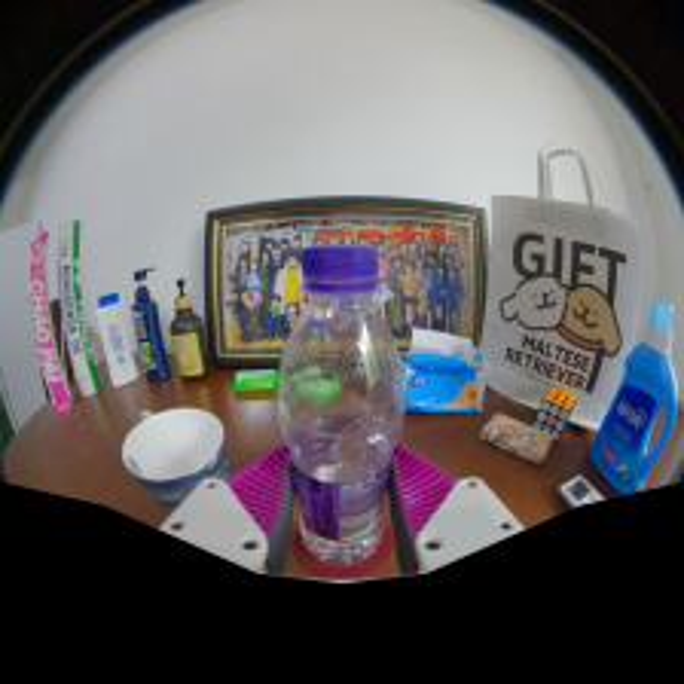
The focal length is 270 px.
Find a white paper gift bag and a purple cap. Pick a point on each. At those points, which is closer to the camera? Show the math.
White paper gift bag: at (569, 306), depth ≈ 28.6 cm
Purple cap: at (340, 270), depth ≈ 8.9 cm
Compare the depths: 8.9 < 28.6
Answer: purple cap
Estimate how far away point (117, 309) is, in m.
0.406
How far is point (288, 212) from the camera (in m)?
0.487
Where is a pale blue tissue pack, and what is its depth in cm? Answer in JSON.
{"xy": [444, 377], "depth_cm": 38.4}
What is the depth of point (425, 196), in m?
0.521
